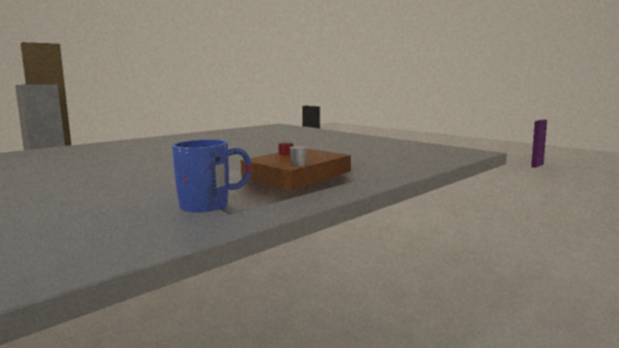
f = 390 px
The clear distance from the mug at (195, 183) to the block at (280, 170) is 3 inches.
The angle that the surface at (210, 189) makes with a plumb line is 4 deg.
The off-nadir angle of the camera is 76 deg.
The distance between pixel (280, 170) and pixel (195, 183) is 7 inches.
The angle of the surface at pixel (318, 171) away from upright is 0 deg.
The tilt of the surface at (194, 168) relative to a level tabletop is 89 deg.
